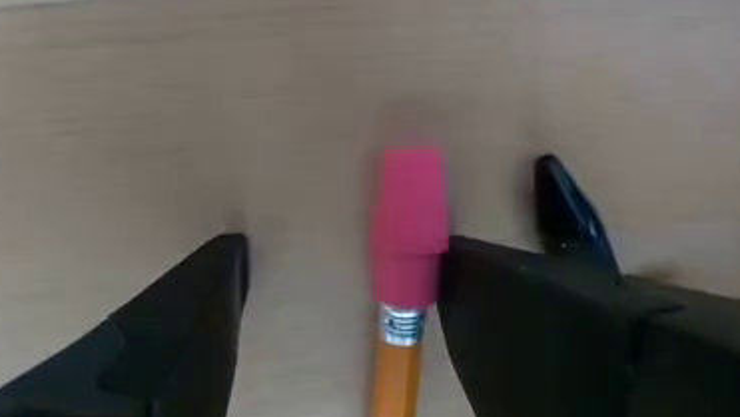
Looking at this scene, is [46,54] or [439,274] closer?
[46,54]

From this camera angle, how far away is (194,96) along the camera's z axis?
0.092 metres

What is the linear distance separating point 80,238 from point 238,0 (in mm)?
45

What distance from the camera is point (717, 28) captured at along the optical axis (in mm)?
99

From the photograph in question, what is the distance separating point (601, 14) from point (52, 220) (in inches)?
3.47

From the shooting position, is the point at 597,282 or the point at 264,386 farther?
the point at 264,386

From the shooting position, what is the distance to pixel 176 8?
87 mm

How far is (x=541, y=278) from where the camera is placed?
86 millimetres

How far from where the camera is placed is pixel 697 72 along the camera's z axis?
101 millimetres

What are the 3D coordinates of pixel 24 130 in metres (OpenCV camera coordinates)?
(-0.052, -0.011, 0.091)

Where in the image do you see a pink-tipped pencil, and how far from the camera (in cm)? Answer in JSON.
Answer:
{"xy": [403, 330], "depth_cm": 11.0}

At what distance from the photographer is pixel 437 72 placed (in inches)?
3.78

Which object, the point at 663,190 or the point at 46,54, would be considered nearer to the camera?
the point at 46,54

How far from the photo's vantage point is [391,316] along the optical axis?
0.109m

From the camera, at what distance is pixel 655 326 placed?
0.220ft

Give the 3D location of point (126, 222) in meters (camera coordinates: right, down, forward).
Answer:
(-0.038, 0.002, 0.099)

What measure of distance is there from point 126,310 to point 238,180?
1.26 inches
